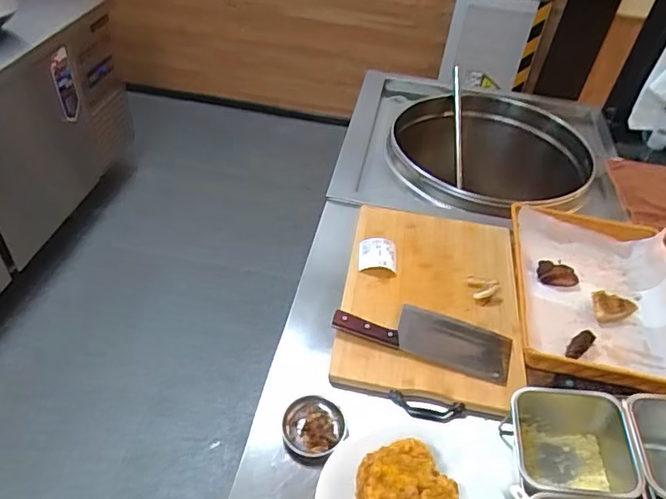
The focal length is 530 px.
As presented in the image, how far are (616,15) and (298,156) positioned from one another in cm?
120.0

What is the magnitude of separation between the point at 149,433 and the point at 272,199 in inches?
40.36

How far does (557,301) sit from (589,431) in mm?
267

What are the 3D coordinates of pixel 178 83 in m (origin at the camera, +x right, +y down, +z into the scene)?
(-0.733, -0.788, 2.510)

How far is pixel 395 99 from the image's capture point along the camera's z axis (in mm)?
1284

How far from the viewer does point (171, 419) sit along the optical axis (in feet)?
5.386

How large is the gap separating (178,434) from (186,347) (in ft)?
1.057

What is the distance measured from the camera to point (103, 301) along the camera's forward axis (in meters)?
1.933

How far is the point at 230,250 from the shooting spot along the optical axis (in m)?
2.168

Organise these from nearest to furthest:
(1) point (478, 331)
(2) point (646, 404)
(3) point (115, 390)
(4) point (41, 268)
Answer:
(2) point (646, 404) → (1) point (478, 331) → (3) point (115, 390) → (4) point (41, 268)

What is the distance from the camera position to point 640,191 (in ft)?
3.662

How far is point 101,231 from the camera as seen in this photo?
2091 mm

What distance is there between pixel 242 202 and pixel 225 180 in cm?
18.6

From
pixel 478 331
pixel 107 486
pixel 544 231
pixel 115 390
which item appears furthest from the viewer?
pixel 115 390

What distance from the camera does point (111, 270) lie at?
2022 mm

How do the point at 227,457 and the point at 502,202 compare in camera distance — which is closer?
the point at 502,202

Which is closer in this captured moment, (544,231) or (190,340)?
(544,231)

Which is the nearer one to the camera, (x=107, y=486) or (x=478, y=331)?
(x=478, y=331)

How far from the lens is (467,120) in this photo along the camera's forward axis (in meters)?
1.307

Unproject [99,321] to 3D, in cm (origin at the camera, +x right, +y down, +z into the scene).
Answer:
(-83.5, 25.9, 188.5)

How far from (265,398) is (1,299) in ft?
4.734

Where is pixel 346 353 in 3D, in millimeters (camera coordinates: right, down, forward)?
(21, 168, 862)

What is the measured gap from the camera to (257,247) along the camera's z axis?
2.119m
